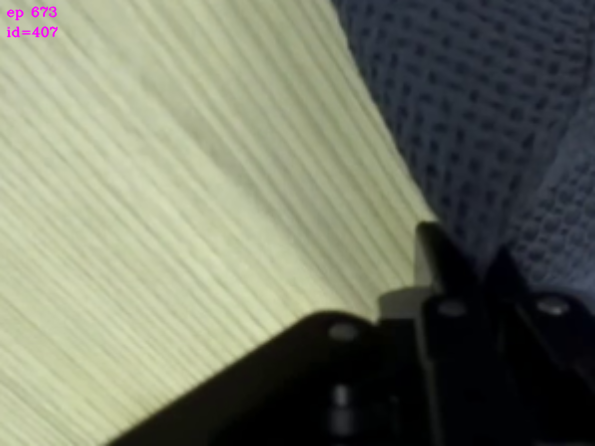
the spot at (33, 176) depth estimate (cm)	24.3
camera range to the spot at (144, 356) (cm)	28.2
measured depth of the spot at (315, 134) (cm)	24.3
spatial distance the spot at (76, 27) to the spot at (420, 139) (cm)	11.6
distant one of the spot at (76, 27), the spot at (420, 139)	spot at (76, 27)
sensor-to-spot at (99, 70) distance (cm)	22.8
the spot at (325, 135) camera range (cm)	24.4
